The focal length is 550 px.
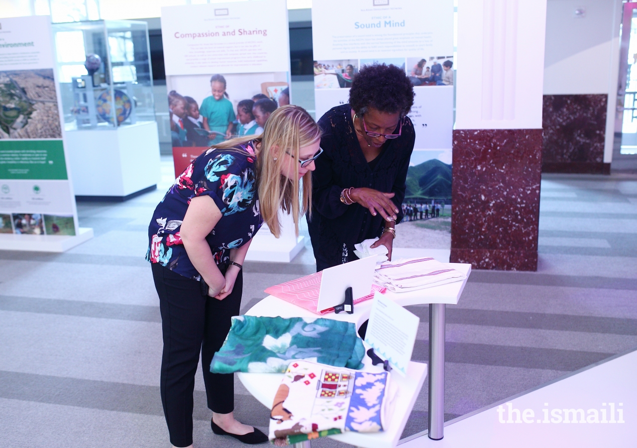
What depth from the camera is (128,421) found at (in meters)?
2.48

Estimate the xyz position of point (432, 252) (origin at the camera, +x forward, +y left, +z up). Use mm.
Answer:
(4441, -923, -231)

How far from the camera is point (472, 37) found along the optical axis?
3.80m

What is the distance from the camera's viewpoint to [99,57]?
20.5 ft

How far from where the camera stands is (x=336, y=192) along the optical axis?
85.0 inches

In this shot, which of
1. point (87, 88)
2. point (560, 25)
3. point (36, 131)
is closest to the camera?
point (36, 131)

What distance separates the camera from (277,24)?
4.18 meters

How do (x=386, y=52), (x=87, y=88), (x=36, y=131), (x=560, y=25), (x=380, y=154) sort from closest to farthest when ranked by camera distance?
(x=380, y=154), (x=386, y=52), (x=36, y=131), (x=87, y=88), (x=560, y=25)

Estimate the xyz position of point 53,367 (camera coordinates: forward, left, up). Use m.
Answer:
(2.98, 1.43, -0.78)

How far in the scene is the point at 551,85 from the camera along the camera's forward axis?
298 inches

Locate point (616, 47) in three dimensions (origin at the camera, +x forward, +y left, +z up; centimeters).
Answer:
(726, -394, 234)

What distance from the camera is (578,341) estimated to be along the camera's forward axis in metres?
3.06

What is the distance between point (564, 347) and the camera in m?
3.00

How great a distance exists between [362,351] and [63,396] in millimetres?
1897

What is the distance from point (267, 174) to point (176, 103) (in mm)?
3088

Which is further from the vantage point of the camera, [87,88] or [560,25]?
[560,25]

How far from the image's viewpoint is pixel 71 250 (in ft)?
16.5

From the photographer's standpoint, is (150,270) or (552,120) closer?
(150,270)

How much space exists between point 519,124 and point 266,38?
78.2 inches

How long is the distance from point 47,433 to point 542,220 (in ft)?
15.5

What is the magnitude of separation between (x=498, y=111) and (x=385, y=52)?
937mm

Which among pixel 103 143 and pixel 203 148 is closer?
pixel 203 148

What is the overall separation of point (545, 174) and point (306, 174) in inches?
264
